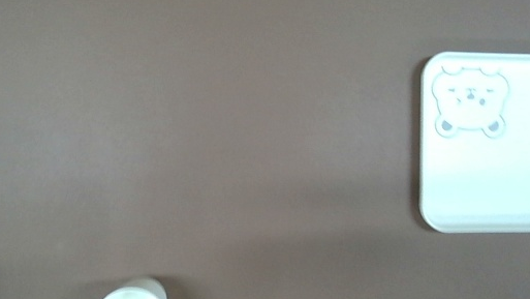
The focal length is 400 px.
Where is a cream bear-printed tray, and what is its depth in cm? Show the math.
Position in the image: (487, 102)
Edges: (486, 54), (486, 231)
Apparent span = 231 − 54 = 177 px
Real span ≈ 22.3 cm
Distance = focal length × real span / apparent span = 400 × 22.3 / 177 = 50.4 cm
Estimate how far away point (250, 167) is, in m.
0.487
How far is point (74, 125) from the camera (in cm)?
47.4
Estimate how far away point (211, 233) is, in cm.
48.5
